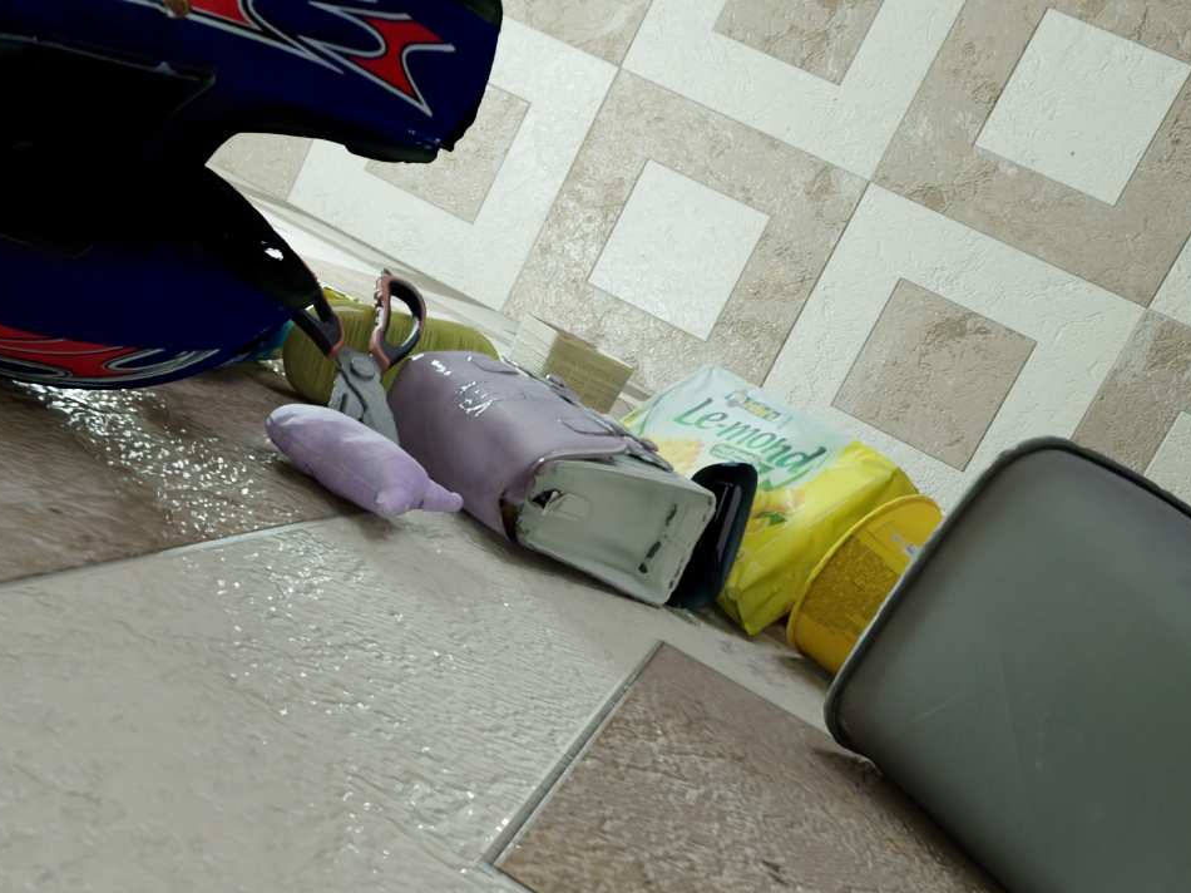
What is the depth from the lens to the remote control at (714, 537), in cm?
76.2
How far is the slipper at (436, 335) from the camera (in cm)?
85.4
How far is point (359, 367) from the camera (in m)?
0.731
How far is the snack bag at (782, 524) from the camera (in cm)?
84.8
